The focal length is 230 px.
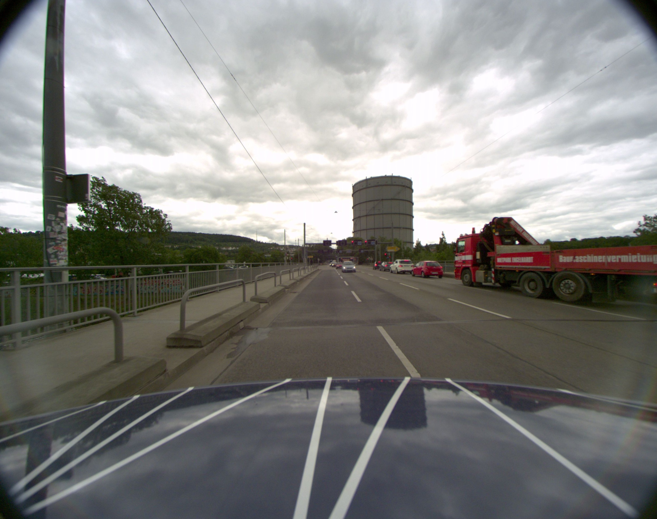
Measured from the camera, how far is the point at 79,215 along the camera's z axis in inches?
1849

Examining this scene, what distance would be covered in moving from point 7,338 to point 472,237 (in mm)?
16006

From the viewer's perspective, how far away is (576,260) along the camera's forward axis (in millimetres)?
7176

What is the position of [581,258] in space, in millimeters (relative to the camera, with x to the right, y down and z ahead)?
(7689, -103, 7041)

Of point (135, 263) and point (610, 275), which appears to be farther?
point (135, 263)

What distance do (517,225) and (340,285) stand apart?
977 centimetres

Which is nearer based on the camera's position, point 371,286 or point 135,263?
point 371,286

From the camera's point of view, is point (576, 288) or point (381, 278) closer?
point (576, 288)

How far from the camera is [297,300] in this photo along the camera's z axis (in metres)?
9.99

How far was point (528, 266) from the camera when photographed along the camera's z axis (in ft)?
29.4

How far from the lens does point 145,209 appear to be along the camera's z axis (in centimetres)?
5040

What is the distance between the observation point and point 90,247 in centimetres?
5037

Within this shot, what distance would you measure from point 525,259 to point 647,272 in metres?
3.51

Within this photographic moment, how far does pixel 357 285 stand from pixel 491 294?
6807 millimetres

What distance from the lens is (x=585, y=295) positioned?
7.08 meters

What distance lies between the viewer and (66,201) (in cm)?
488

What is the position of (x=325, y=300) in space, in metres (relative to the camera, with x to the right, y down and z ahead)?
(-0.18, 1.57, 9.45)

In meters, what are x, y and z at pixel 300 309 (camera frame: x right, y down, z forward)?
(-1.02, 1.66, 8.11)

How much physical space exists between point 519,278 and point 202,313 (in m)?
12.2

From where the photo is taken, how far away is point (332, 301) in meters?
9.13

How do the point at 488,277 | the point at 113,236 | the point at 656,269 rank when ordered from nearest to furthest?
the point at 656,269
the point at 488,277
the point at 113,236

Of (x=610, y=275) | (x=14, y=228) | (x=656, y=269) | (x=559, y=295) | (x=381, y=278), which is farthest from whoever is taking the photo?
(x=14, y=228)

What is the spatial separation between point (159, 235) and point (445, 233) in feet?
210
